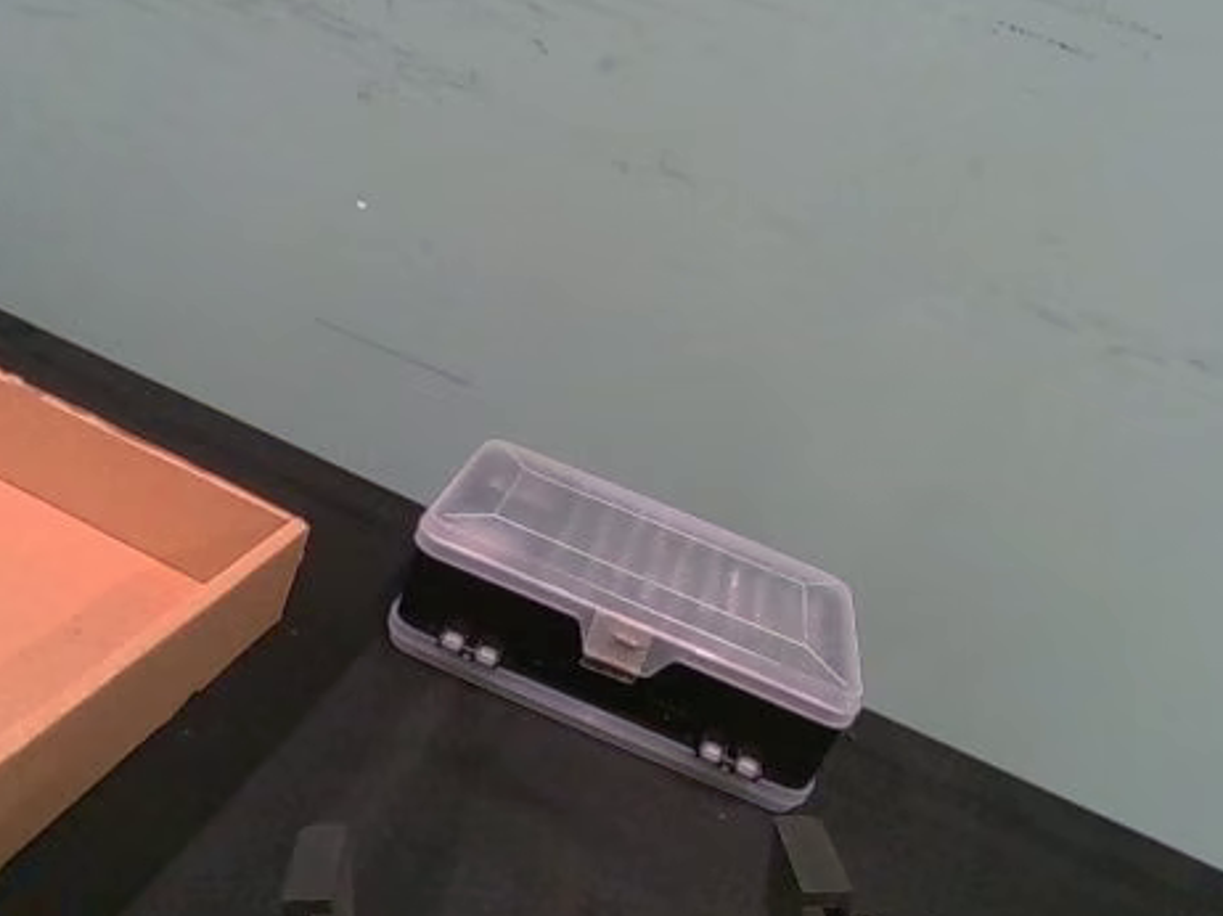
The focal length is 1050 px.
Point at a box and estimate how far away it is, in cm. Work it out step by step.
Pixel: (594, 604)
Opposite edges: (416, 530), (855, 715)
Size in the image = √((855 − 416)² + (715 − 530)²) = 476 px
True size ≈ 15.5 cm
Distance = focal length × true size / size in the image = 1050 × 15.5 / 476 = 34.2 cm
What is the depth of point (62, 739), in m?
0.243
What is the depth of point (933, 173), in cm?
57.6
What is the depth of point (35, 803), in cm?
24.6
